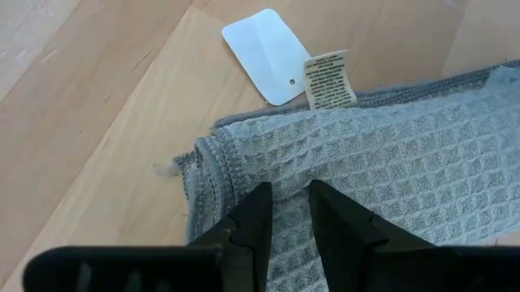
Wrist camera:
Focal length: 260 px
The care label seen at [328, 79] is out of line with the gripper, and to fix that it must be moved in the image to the left.
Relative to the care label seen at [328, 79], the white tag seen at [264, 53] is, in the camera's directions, 3.4 centimetres to the left, 1.4 centimetres up and 0.1 centimetres forward.
